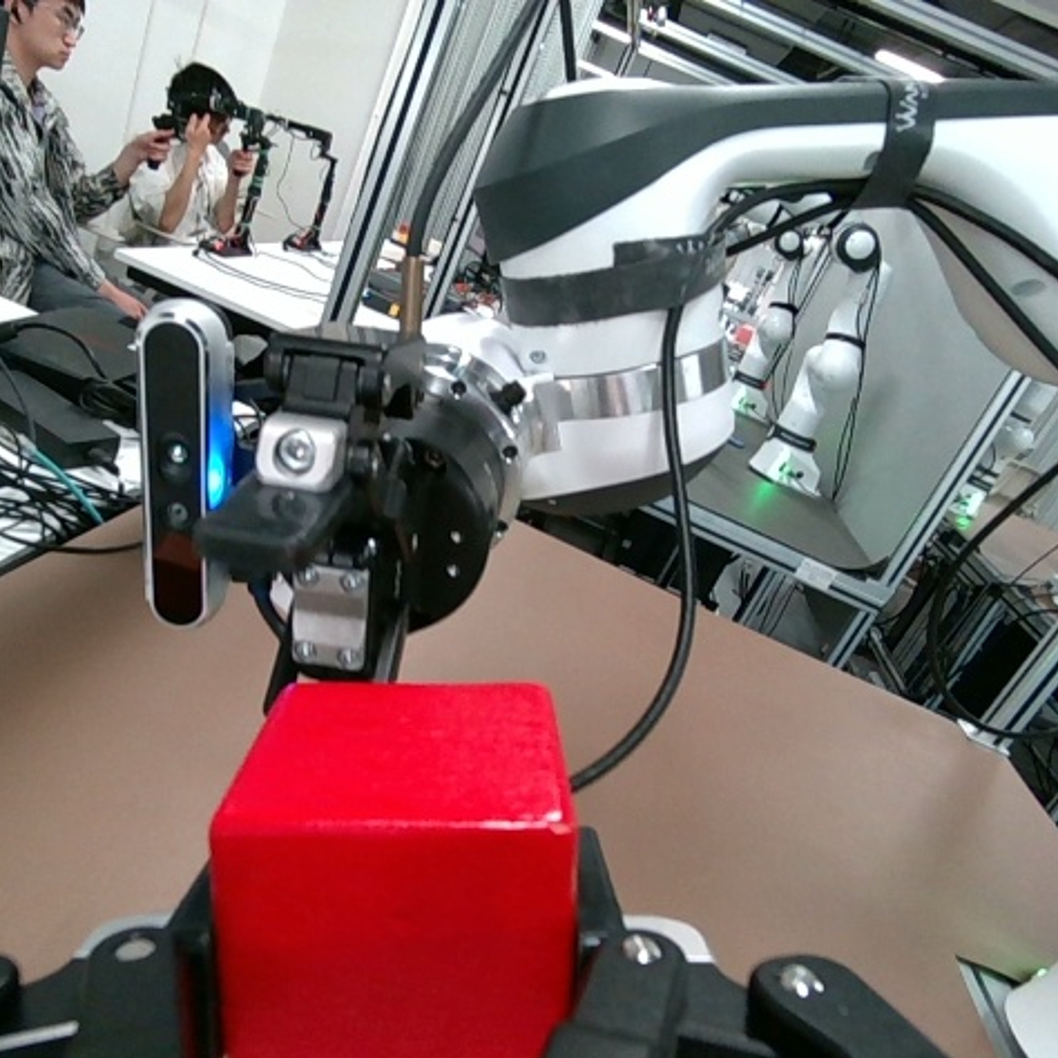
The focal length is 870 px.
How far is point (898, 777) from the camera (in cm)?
109.3
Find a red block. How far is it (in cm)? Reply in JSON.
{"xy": [396, 826], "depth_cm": 11.6}
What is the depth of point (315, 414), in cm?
27.7
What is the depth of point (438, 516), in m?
0.321
